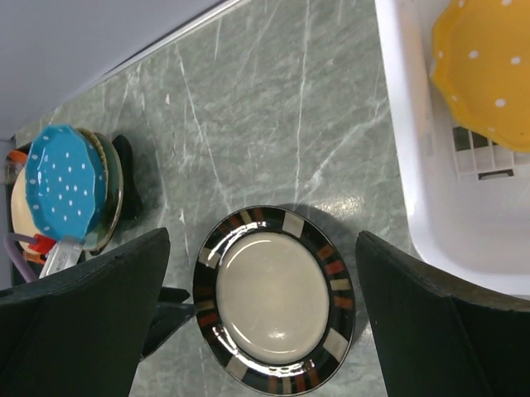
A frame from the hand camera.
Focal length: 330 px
In a horizontally flipped print of this photo, which half, left or right, should you tell a friend to check for the part of the white plastic bin near (466,185)?
left

If the right half of the photo were blacked out, could you still see the part of the white plastic bin near (466,185)?
no

